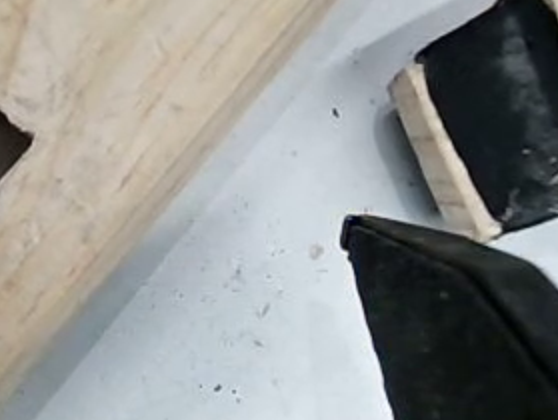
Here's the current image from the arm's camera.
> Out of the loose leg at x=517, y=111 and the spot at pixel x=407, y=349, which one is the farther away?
loose leg at x=517, y=111
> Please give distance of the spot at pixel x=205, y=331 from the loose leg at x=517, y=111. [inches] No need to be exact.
3
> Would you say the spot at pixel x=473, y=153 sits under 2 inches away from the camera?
No
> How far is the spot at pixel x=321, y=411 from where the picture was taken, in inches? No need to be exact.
5
